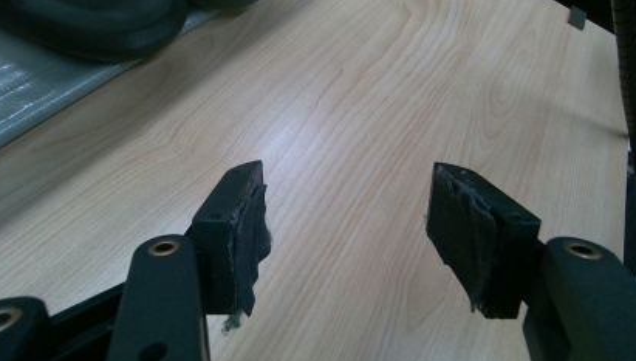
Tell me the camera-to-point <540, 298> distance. 70 mm.
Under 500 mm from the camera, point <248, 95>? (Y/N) Y.
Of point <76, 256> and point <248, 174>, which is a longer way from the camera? Point <76, 256>.
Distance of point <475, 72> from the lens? 317 mm.
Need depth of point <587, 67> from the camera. 375 mm.
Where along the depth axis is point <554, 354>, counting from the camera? 62 mm.
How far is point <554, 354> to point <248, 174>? 80 mm.
